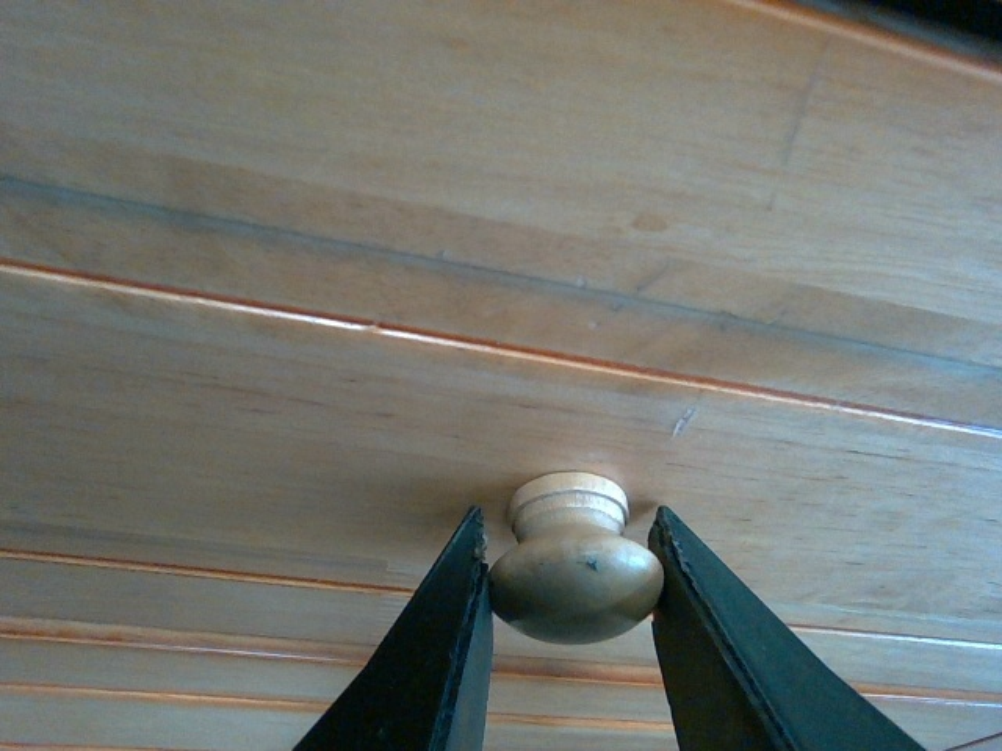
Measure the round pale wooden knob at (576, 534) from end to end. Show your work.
Real size ≈ 2.4 cm
Opposite edges: (576, 473), (576, 642)
Size in pixels = 642 − 473 = 169 px
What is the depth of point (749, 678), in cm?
6.4
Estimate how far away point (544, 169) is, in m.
0.06
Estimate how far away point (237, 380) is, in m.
0.08
